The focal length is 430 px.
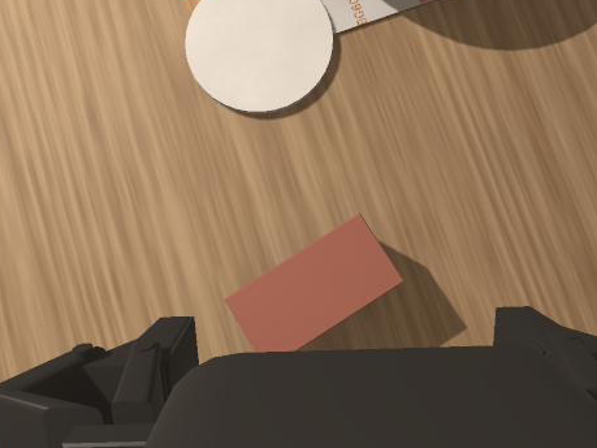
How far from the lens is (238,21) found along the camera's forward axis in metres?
0.281

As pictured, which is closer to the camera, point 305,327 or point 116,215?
point 305,327

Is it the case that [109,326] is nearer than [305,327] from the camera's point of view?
No

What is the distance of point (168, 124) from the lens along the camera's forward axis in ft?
0.922

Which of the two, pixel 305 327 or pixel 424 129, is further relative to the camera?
pixel 424 129

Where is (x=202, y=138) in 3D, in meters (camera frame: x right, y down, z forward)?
(-0.061, -0.054, 0.279)

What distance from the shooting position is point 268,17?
0.281m

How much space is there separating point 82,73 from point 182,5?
0.260 ft

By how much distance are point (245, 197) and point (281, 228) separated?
3.0 centimetres

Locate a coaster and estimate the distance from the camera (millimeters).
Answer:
(259,44), 279 millimeters

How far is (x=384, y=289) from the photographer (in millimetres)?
214

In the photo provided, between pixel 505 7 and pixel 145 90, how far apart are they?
0.787ft

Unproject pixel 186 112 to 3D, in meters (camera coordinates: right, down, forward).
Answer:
(-0.072, -0.071, 0.282)

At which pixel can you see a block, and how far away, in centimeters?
(315,289), 21.5 centimeters

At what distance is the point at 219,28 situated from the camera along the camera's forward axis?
0.281 meters

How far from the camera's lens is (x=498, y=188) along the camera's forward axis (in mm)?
269

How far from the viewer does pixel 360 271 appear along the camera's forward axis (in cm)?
21.6

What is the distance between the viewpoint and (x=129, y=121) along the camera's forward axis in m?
0.282

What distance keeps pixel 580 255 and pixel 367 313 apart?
13.4 centimetres
